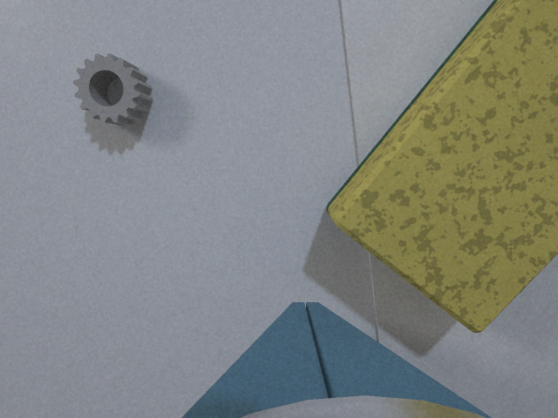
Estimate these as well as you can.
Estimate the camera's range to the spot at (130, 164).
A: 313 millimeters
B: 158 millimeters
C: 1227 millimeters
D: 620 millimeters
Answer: B
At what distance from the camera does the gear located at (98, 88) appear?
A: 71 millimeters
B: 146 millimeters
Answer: B
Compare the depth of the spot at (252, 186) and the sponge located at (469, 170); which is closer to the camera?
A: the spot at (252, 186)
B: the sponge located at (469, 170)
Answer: B
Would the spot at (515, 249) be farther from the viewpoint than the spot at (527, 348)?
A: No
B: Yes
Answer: A
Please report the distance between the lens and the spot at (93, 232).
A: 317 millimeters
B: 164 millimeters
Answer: B
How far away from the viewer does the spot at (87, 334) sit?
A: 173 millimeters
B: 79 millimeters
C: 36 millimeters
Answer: A
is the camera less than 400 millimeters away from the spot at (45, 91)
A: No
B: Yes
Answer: B
